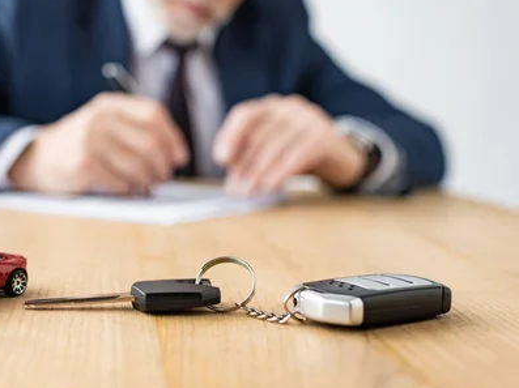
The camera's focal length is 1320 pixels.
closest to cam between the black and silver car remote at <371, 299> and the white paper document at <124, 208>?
black and silver car remote
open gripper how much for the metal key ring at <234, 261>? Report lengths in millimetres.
28
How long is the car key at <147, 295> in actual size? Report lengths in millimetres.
86
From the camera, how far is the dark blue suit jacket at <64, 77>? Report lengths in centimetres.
121.5
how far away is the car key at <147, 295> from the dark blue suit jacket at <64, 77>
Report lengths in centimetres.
65.4
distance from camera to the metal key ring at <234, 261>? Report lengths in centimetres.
61.6
